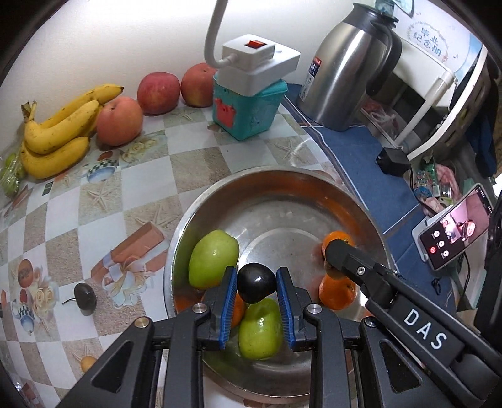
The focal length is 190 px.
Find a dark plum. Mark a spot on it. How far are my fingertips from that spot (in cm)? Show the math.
Where the fingertips would meet: at (254, 271), depth ≈ 13.1 cm
Dark plum: at (256, 283), depth ≈ 11.7 cm
Ahead = object depth - fingertip depth = 11.7 - 13.1 = -1.4 cm
Right of the fingertips ≈ 0.1 cm
Down from the fingertips ≈ 0.4 cm
Total distance = sqrt(ahead^2 + right^2 + down^2) = sqrt((-1.4)^2 + 0.1^2 + 0.4^2) = 1.5 cm
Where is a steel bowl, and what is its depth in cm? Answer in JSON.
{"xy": [267, 180], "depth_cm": 20.2}
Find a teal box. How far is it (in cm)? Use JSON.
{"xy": [248, 108], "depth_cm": 20.3}
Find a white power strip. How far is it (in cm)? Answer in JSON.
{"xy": [257, 67], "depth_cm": 14.7}
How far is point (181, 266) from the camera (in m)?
0.146
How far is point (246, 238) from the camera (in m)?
0.195
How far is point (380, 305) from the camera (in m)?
0.062
